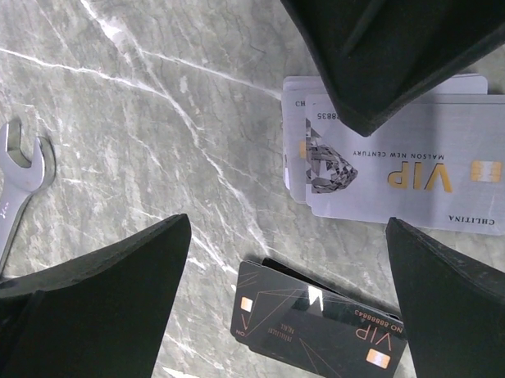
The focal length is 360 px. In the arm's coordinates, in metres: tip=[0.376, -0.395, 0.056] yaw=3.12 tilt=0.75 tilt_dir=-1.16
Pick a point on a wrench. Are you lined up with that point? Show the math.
Wrench: at (28, 175)
Going straight down, the gripper lands at: (310, 207)
Gap right in the image ≈ -0.206 m
Gap up in the image ≈ 0.000 m
Image right, in the arm's axes = (cos(yaw), sin(yaw)) = (cos(3.12), sin(3.12)) = (-1.000, 0.022)
Image up, in the arm's axes = (-sin(yaw), cos(yaw)) = (-0.022, -1.000)
Move = gap right × image right + gap up × image up = -0.206 × (-1.000, 0.022) + 0.000 × (-0.022, -1.000) = (0.206, -0.005) m
New position = tip + move = (0.376, -0.395) + (0.206, -0.005) = (0.582, -0.400) m
Distance to move = √(0.206² + (-0.005)²) = 0.206 m
Lined up (within 0.02 m)? 0.206 ≥ 0.02, so no
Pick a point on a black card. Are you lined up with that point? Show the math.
Black card: at (301, 325)
Going straight down, the gripper lands at: (310, 207)
Gap right in the image ≈ -0.006 m
Gap up in the image ≈ -0.071 m
Image right, in the arm's axes = (cos(yaw), sin(yaw)) = (cos(3.12), sin(3.12)) = (-1.000, 0.022)
Image up, in the arm's axes = (-sin(yaw), cos(yaw)) = (-0.022, -1.000)
Move = gap right × image right + gap up × image up = -0.006 × (-1.000, 0.022) + (-0.071) × (-0.022, -1.000) = (0.008, 0.071) m
New position = tip + move = (0.376, -0.395) + (0.008, 0.071) = (0.384, -0.324) m
Distance to move = √(0.008² + 0.071²) = 0.071 m
Lined up (within 0.02 m)? 0.071 ≥ 0.02, so no
